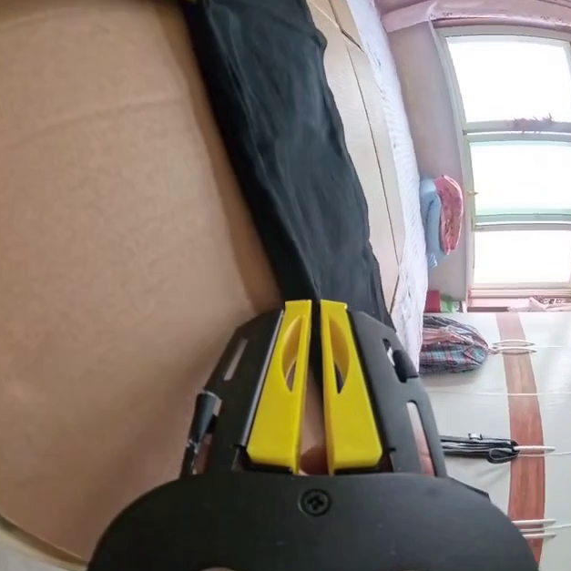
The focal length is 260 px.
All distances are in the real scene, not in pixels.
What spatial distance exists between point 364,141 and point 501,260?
3610 mm

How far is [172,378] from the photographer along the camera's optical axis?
146 millimetres

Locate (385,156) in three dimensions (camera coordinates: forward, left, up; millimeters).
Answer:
(791, -339, 459)

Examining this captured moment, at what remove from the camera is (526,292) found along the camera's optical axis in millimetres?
2704

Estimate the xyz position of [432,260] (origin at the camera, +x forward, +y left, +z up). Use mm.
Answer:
(2418, -1543, 284)

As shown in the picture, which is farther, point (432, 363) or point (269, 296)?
point (432, 363)

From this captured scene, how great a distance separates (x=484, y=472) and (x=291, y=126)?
8.129ft

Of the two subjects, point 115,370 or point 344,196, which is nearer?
point 115,370

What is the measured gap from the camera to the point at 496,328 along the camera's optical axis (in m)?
2.41

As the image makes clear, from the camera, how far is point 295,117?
0.25 metres

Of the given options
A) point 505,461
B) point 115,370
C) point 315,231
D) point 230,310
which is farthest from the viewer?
point 505,461

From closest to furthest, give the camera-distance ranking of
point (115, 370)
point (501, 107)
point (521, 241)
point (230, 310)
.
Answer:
point (115, 370) < point (230, 310) < point (501, 107) < point (521, 241)

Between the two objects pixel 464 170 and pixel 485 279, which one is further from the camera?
pixel 485 279

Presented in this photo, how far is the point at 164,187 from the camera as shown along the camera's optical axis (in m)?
0.15

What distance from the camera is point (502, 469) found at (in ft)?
3.94

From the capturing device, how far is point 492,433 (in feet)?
4.92

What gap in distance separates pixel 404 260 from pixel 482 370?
6.747 ft

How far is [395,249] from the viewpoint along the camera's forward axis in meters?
0.82

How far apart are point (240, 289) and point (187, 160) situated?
0.10 meters

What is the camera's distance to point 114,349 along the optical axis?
11.9 cm

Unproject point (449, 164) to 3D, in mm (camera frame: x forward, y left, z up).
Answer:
(2295, -1767, 1385)

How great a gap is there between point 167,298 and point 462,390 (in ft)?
9.09

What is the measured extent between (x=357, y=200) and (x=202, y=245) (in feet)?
0.99
